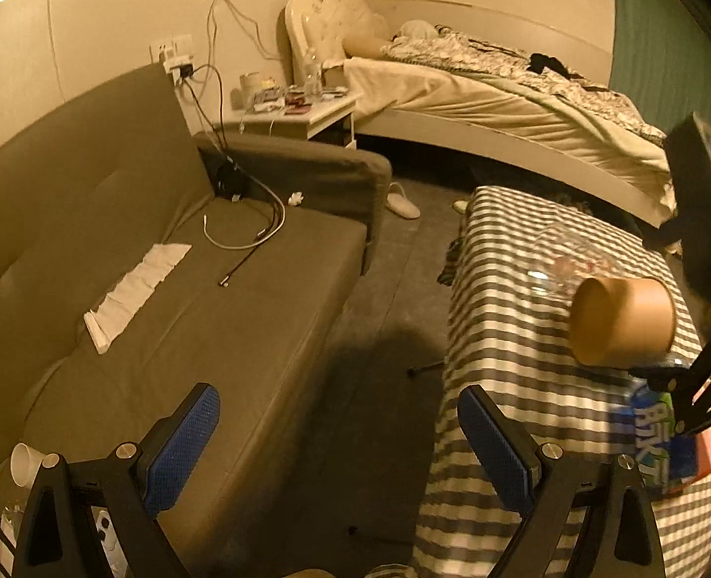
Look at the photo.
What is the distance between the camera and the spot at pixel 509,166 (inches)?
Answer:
Approximately 54.5 inches.
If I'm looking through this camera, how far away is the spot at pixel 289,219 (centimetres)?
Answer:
Its depth is about 69.7 centimetres.
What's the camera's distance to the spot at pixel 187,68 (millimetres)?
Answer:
It's roughly 593 millimetres from the lens.
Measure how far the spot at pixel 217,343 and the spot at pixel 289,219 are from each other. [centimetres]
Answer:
Somewhere around 35.2 centimetres.
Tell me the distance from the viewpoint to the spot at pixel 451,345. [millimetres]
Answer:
The camera is 284 millimetres from the spot at pixel 451,345.
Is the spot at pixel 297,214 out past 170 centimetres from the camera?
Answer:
Nope
